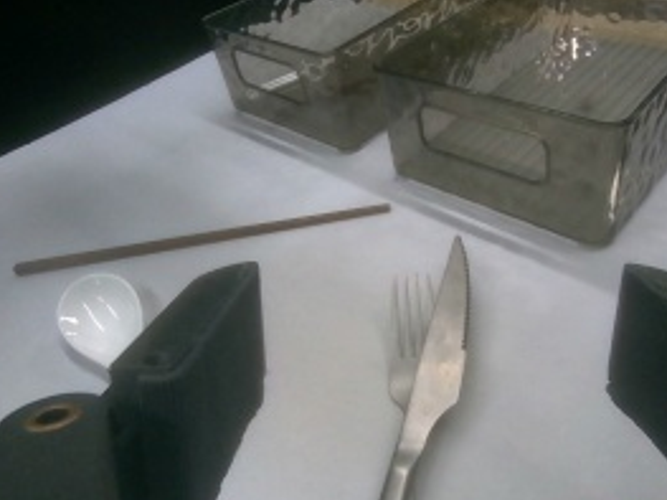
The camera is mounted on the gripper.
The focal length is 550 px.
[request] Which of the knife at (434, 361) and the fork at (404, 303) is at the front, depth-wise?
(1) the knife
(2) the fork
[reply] (1) the knife
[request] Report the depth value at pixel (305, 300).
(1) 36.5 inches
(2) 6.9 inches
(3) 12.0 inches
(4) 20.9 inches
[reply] (3) 12.0 inches
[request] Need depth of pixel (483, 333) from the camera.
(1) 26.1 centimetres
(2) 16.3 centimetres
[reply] (1) 26.1 centimetres
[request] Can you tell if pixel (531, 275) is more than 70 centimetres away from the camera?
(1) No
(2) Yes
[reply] (1) No
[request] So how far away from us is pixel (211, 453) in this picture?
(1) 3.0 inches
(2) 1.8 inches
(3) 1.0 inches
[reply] (1) 3.0 inches
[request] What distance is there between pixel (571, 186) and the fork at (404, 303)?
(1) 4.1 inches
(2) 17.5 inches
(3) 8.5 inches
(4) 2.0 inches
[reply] (1) 4.1 inches
